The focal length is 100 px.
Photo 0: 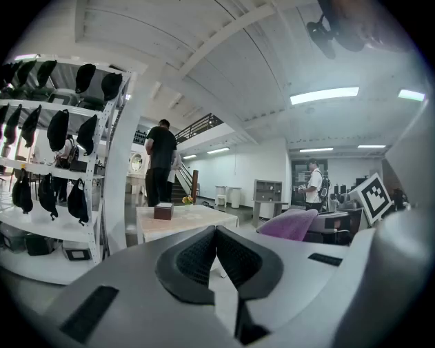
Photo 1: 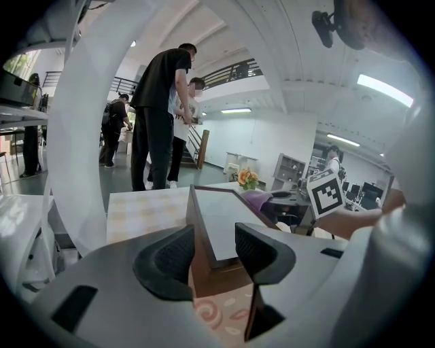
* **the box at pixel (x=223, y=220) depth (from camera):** 0.5 ft
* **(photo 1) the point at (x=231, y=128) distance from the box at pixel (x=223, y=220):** 13.7 ft
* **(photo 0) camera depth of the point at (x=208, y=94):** 5.9 ft
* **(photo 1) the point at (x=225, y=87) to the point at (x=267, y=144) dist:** 7.2 ft
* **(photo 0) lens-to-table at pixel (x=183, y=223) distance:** 2.2 ft
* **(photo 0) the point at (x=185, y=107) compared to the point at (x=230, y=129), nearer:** The point at (x=230, y=129)
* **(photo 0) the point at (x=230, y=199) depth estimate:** 13.1 ft
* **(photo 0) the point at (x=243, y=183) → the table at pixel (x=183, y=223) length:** 11.2 ft
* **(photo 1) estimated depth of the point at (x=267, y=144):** 9.8 ft
